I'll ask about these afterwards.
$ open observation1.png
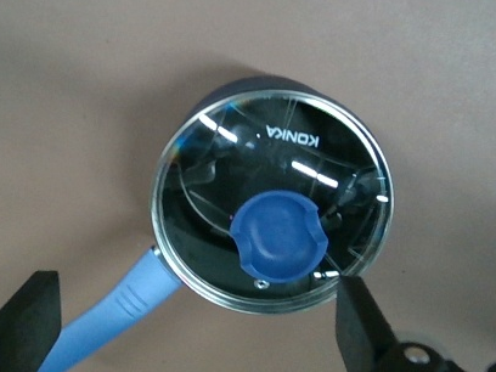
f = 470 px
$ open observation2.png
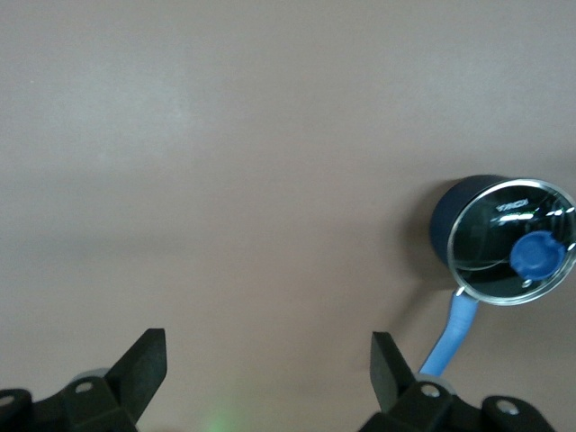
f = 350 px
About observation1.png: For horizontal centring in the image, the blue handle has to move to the right.
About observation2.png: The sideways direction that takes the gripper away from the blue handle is left.
